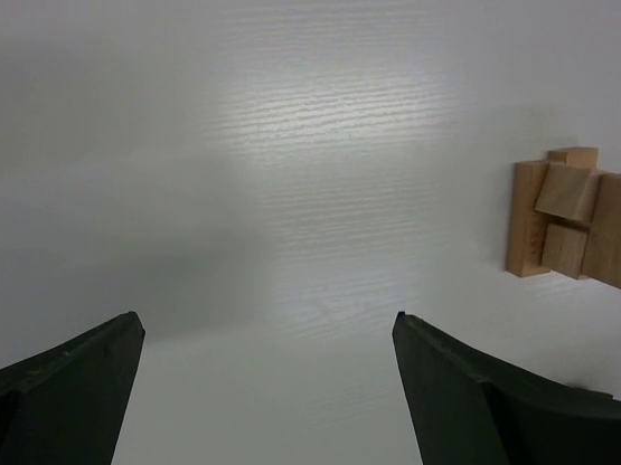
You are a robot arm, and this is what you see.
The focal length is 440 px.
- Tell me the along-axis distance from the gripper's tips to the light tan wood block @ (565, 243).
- 10.2 cm
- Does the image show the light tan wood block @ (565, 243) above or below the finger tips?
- above
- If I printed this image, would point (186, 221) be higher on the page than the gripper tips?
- yes
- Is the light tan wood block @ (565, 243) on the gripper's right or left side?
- right
